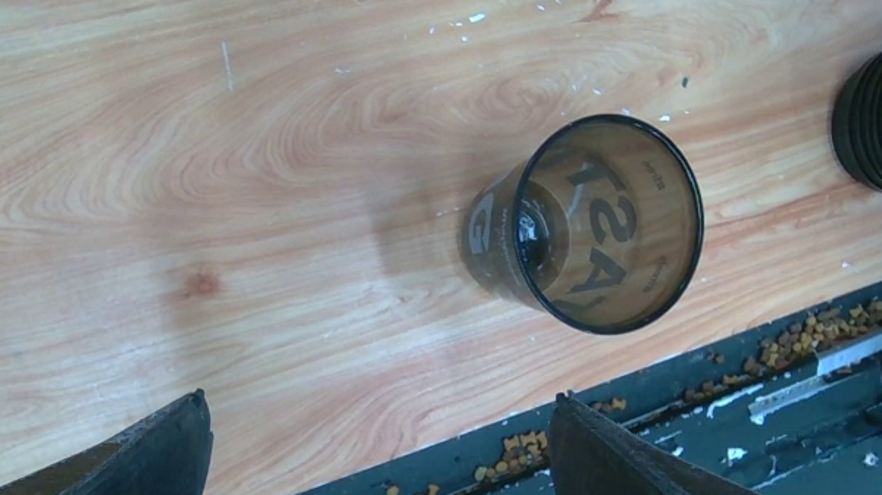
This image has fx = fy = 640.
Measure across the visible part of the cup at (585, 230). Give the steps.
True span ≈ 9.6 cm
Endpoints: (549, 311), (636, 120)
Span in pixels = √((636 - 549)² + (311 - 120)²) = 210 px
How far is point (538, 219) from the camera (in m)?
0.340
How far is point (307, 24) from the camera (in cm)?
30.9
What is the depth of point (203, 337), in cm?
30.8
